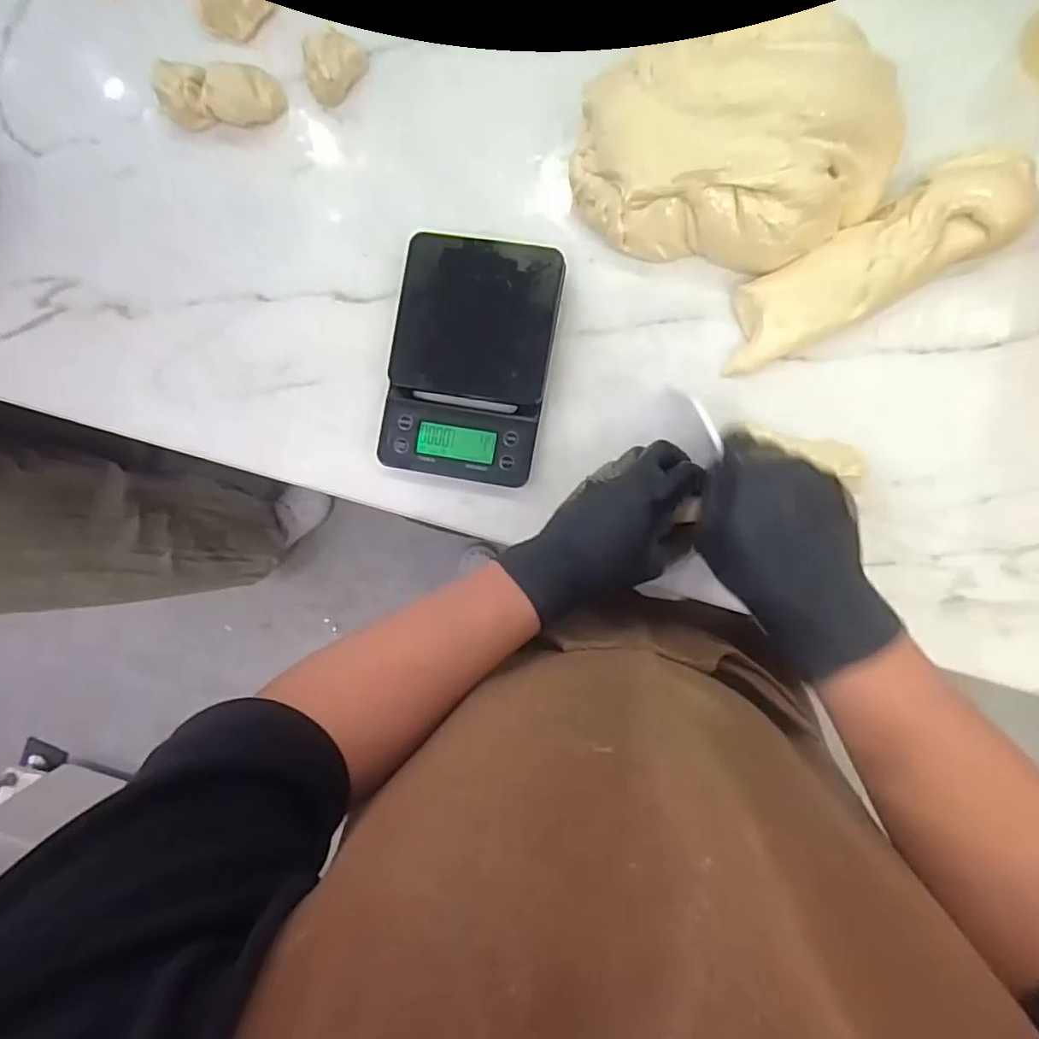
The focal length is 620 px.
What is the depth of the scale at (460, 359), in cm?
50.7
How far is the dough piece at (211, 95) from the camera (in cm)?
52.5
